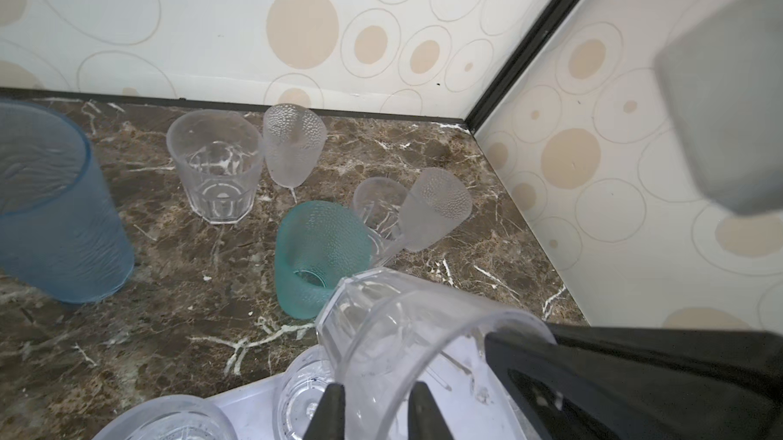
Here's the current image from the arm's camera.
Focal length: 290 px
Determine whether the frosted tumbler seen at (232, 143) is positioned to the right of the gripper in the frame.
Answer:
No
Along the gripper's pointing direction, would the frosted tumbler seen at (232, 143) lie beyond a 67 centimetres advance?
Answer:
No
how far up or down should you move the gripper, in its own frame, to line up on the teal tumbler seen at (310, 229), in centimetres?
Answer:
Down: 2.7 centimetres
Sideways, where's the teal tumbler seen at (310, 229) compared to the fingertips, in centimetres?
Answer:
Left: 5.7 centimetres
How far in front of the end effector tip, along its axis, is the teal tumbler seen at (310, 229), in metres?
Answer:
0.181 metres
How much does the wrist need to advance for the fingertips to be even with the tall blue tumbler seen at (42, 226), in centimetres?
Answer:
9.3 centimetres
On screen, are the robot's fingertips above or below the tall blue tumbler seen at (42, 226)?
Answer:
Below
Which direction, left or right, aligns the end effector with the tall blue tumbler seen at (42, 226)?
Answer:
Left
